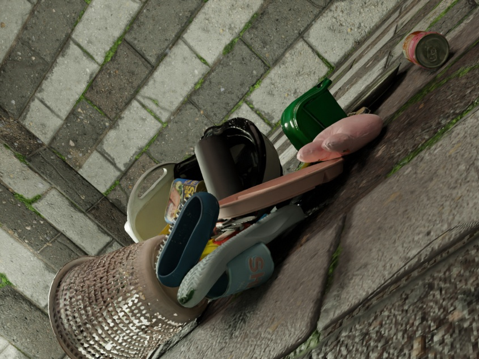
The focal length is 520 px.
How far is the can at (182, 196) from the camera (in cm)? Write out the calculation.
Opposite edges: (203, 181), (165, 220)
Real size across the view ≈ 11.1 cm
Apparent size = √((203 − 165)² + (220 − 181)²) = 54 px
Distance from the camera = focal length × real size ÷ apparent size = 520 × 11.1 ÷ 54 = 106.9 cm
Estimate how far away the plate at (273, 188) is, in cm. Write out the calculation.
Opposite edges: (219, 213), (343, 166)
Real size across the view ≈ 21.1 cm
Apparent size = √((343 − 219)² + (213 − 166)²) = 133 px
Distance from the camera = focal length × real size ÷ apparent size = 520 × 21.1 ÷ 133 = 82.5 cm
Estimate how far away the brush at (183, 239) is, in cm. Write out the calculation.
Opposite edges: (209, 193), (164, 285)
Real size across the view ≈ 14.4 cm
Apparent size = √((209 − 164)² + (285 − 193)²) = 102 px
Distance from the camera = focal length × real size ÷ apparent size = 520 × 14.4 ÷ 102 = 73.4 cm
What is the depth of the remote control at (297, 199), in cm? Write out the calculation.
Opposite edges: (275, 206), (321, 185)
Real size across the view ≈ 8.4 cm
Apparent size = √((321 − 275)² + (206 − 185)²) = 51 px
Distance from the camera = focal length × real size ÷ apparent size = 520 × 8.4 ÷ 51 = 85.6 cm
